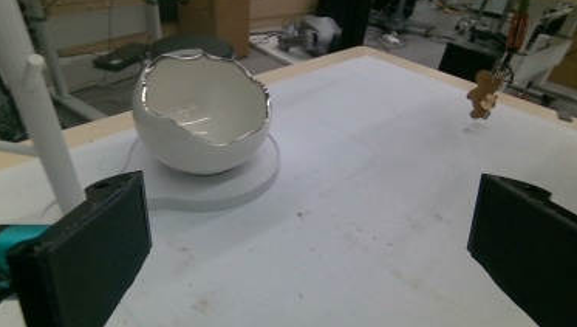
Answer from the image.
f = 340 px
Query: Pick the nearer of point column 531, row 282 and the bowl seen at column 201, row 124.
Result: Point column 531, row 282
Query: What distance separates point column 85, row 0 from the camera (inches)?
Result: 66.5 in
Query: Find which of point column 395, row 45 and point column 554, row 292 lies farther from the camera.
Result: Point column 395, row 45
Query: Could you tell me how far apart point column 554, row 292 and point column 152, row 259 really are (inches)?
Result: 10.6 in
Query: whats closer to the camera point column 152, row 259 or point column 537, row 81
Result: Point column 152, row 259
